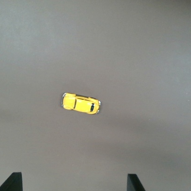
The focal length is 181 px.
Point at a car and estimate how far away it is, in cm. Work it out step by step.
Position in the image: (81, 104)
Opposite edges: (62, 99), (99, 107)
Apparent size = sqrt((99 - 62)^2 + (107 - 99)^2) = 38 px
Physical size ≈ 11.0 cm
Distance = focal length * physical size / apparent size = 181 * 11.0 / 38 = 52.4 cm
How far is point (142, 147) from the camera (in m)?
0.57
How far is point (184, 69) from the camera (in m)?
0.51
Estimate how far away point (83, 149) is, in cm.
57.2
